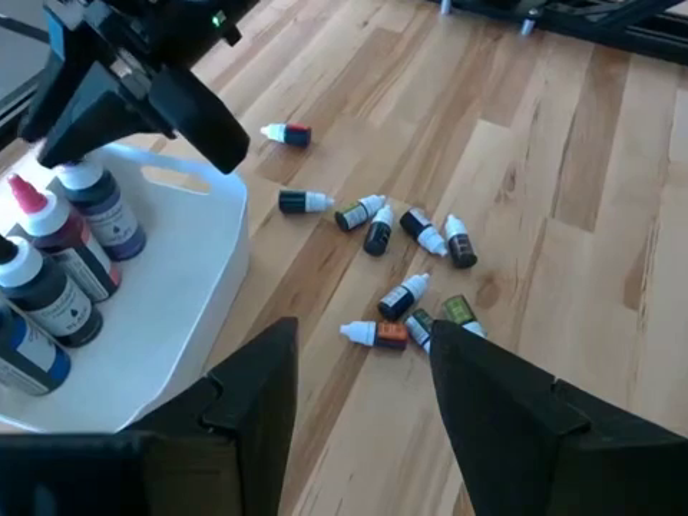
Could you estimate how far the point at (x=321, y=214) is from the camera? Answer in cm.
approximately 41.6 cm

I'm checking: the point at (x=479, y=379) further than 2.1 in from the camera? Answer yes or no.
yes

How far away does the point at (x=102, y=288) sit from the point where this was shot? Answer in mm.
approximately 338 mm

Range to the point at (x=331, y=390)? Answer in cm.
approximately 32.6 cm

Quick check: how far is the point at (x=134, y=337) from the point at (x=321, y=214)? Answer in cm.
approximately 18.5 cm

